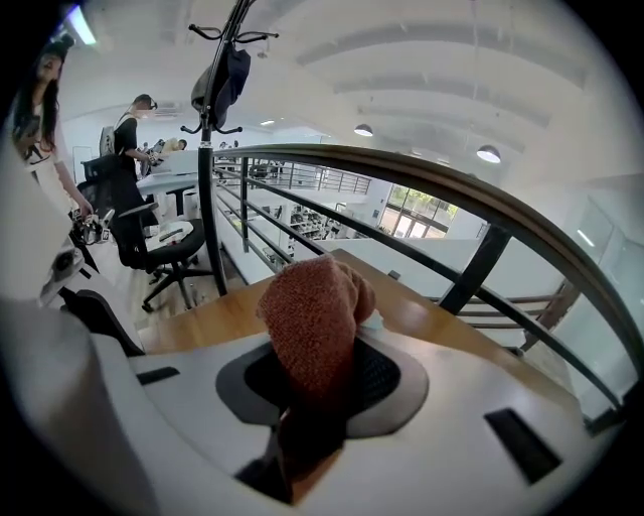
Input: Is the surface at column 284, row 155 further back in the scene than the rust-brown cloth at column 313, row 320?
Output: yes
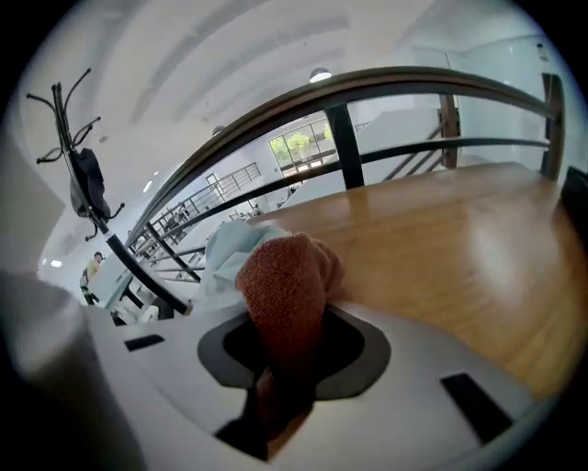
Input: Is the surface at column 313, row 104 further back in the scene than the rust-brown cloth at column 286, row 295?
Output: yes
